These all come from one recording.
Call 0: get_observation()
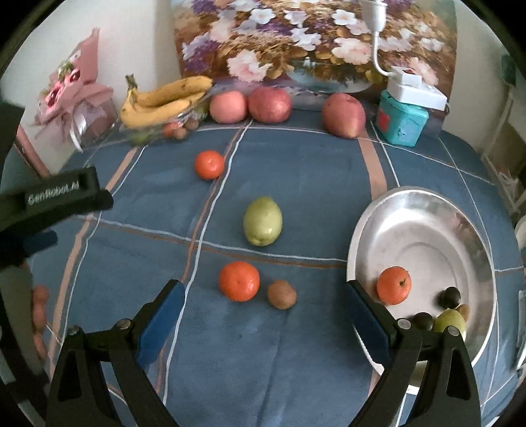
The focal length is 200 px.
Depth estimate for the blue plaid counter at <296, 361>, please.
14 cm
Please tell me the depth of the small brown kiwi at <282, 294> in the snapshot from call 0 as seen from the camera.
16 cm
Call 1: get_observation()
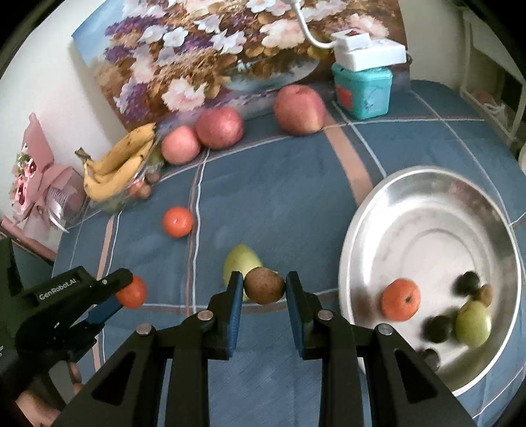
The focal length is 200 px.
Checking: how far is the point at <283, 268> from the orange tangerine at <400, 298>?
11 cm
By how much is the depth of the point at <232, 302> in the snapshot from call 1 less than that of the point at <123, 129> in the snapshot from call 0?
20 cm
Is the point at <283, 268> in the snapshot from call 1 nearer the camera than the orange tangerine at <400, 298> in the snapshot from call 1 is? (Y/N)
N
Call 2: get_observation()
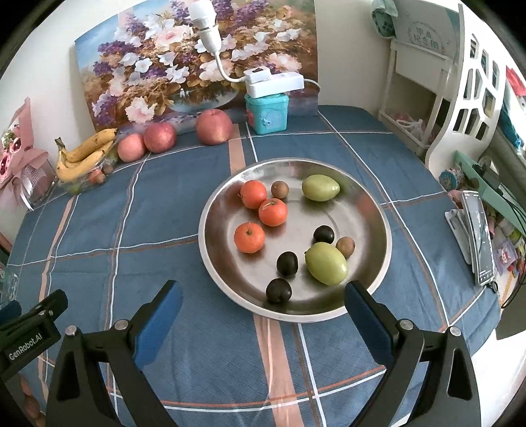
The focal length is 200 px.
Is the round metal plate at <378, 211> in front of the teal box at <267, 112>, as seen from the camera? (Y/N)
Y
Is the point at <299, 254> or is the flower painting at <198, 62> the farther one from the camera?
The flower painting at <198, 62>
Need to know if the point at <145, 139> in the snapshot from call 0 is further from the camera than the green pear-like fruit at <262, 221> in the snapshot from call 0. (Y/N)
Y
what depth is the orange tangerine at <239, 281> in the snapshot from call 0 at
16 cm
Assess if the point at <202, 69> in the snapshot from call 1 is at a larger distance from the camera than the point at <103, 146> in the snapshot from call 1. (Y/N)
N
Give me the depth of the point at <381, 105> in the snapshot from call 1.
23 cm
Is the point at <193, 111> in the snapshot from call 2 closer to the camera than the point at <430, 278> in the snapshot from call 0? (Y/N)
N
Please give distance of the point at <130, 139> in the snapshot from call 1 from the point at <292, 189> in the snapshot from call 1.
27 cm
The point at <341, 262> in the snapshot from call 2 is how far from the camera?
19 cm
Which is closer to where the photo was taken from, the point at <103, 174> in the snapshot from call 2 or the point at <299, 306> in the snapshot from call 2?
The point at <299, 306> in the snapshot from call 2
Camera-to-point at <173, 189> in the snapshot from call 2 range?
31 cm
